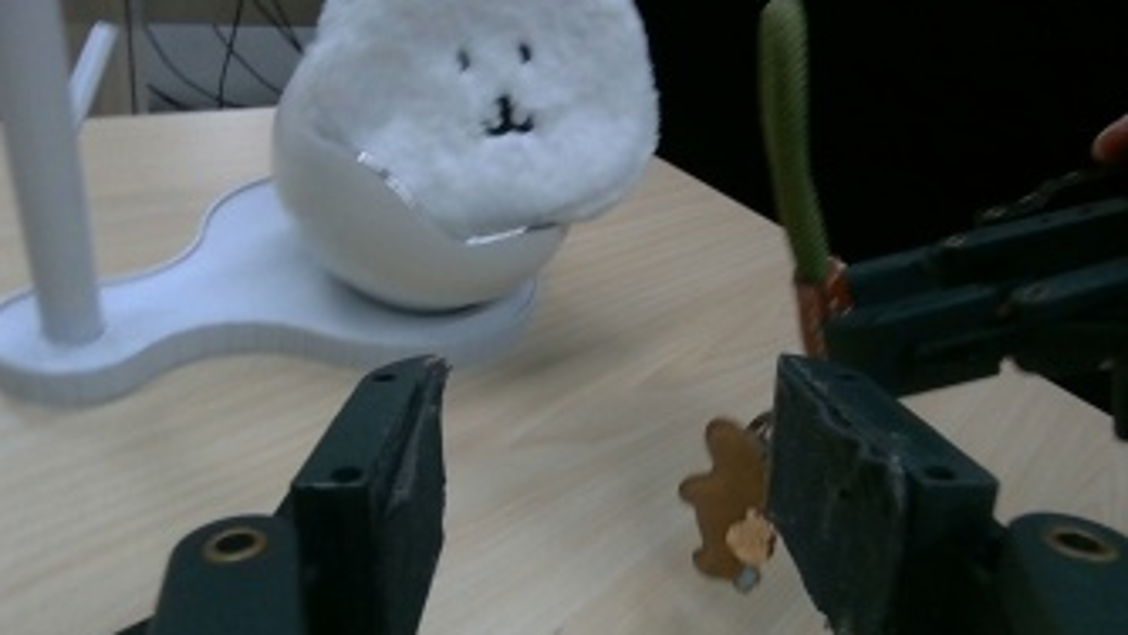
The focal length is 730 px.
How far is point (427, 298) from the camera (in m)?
0.310
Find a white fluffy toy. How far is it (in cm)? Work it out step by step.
Location: (467, 113)
Edge pixels: (275, 131), (656, 131)
Size in pixels = 656 - 275 = 381 px
Real size: about 15.8 cm
Distance from the camera = focal length * real size / size in pixels = 730 * 15.8 / 381 = 30.3 cm
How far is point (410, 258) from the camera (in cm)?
28.7
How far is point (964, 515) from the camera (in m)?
0.069
